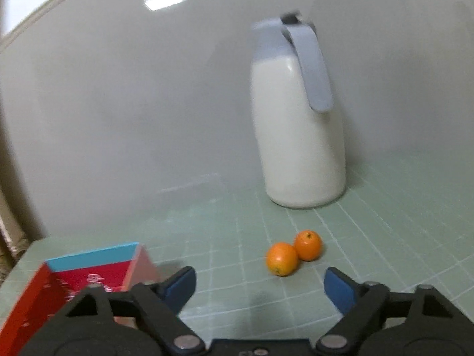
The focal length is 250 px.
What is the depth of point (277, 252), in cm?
23.8
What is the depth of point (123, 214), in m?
0.475
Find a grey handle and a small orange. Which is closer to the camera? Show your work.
Grey handle: pixel (303, 38), depth ≈ 22.0 cm
Small orange: pixel (307, 243), depth ≈ 24.4 cm
Compare the depths: 22.0 < 24.4
Closer to the camera: grey handle
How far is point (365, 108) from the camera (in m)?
0.439
